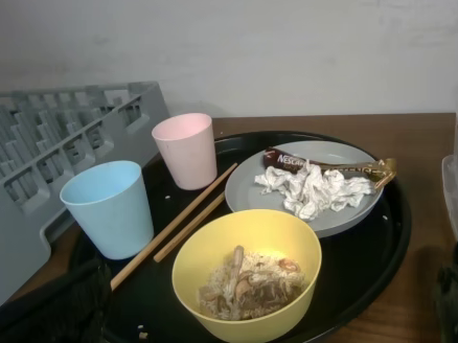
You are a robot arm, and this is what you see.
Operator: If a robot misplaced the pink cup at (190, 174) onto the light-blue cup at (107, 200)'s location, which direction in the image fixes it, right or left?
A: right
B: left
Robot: A
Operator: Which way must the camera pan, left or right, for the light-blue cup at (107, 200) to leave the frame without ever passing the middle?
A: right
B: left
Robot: A
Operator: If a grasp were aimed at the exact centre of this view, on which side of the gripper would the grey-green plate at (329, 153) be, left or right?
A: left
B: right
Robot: B
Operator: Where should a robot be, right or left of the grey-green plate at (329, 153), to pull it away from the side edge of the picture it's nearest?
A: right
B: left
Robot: B
